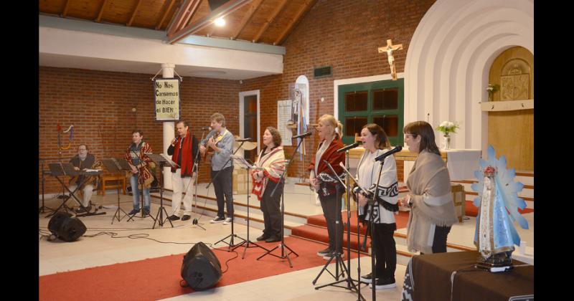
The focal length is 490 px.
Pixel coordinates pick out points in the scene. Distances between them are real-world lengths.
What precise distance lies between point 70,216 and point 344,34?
699 cm

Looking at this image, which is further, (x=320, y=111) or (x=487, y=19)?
(x=320, y=111)

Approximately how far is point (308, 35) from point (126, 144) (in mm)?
5287

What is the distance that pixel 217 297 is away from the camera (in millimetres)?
4449

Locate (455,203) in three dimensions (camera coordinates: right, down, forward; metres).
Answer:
(2.25, 0.72, 6.58)

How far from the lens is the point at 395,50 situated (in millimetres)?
9828

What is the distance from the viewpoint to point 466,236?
5801 millimetres

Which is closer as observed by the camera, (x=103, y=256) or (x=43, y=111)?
(x=103, y=256)

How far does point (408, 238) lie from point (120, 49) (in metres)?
8.21

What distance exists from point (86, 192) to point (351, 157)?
4904 millimetres

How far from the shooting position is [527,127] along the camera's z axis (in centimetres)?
885

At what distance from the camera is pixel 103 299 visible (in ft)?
14.5

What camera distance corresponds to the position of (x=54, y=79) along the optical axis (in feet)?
37.0

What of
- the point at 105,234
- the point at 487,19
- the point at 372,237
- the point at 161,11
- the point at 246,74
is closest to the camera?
the point at 372,237

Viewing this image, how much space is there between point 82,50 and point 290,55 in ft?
16.4

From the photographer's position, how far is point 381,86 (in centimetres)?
1031

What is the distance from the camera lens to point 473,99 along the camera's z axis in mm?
9312

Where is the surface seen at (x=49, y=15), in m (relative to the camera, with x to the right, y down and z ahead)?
(-4.59, -2.61, 9.48)

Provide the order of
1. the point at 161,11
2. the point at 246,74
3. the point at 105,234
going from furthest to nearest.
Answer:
the point at 246,74, the point at 161,11, the point at 105,234

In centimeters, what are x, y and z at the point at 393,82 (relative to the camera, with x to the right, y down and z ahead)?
(218, -139, 1004)

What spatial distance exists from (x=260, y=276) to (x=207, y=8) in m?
7.41

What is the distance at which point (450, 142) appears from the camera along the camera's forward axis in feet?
27.9

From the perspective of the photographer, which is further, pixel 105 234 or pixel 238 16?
pixel 238 16
